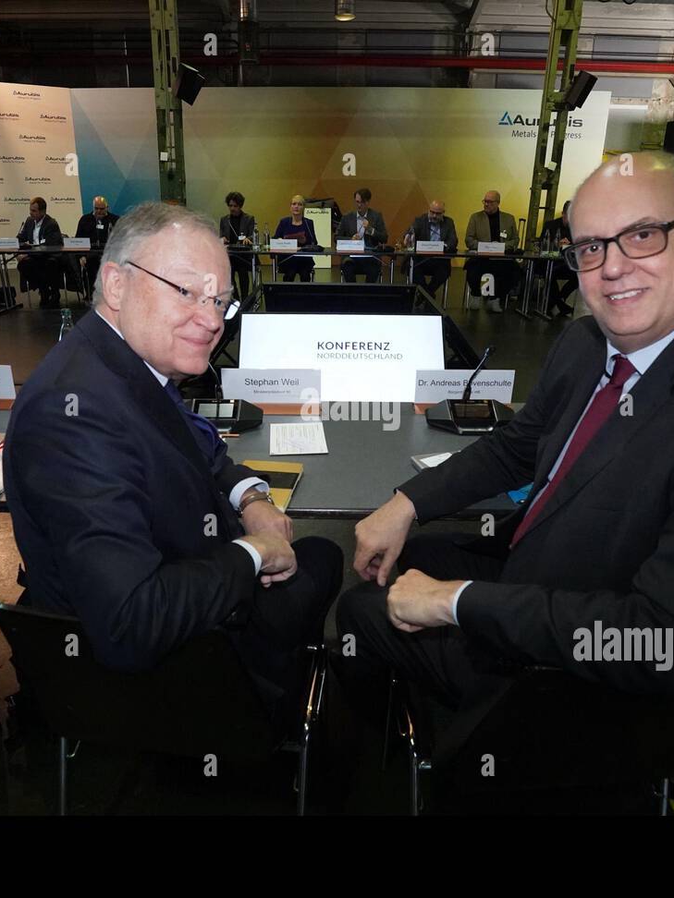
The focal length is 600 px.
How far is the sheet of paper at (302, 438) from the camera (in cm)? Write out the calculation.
Opposite edges: (269, 440), (325, 438)
Physical size ≈ 20.6 cm
Size in pixels = √((325 - 269)² + (440 - 438)²) = 56 px
Distance from the camera = focal length · physical size / size in pixels = 600 · 20.6 / 56 = 220.7 cm
